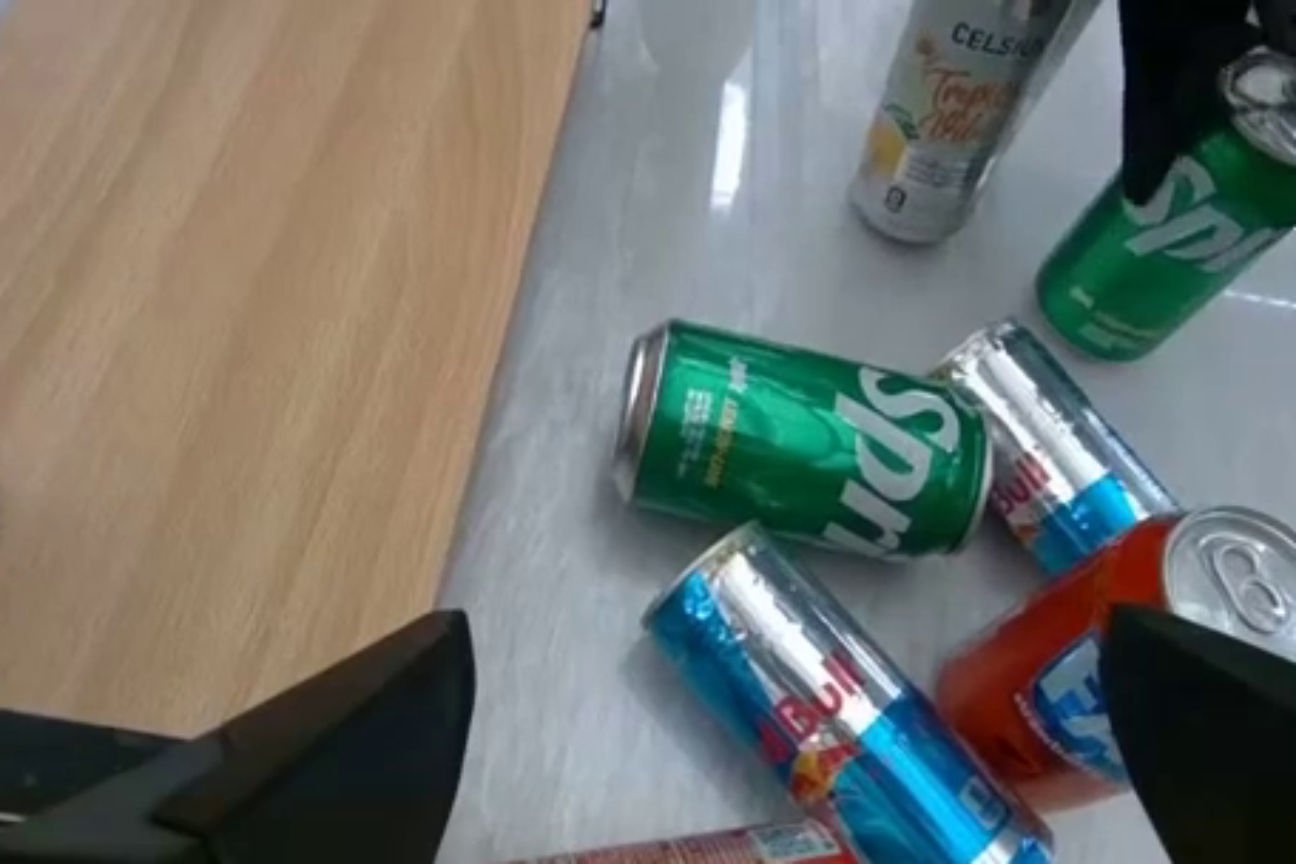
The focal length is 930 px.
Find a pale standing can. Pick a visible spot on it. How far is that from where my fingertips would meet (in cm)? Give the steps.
Where the fingertips would meet: at (786, 669), depth ≈ 10.9 cm
Pale standing can: at (956, 115), depth ≈ 35.9 cm
Forward = object depth − fingertip depth = 35.9 − 10.9 = 25.0 cm
Right of the fingertips ≈ 9.1 cm
Down from the fingertips ≈ -17.3 cm
Total distance = √(forward² + right² + down²) = √(25.0² + 9.1² + (-17.3)²) = 31.7 cm
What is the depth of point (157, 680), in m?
0.235
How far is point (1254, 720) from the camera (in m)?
0.085
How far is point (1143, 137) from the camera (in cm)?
33.4
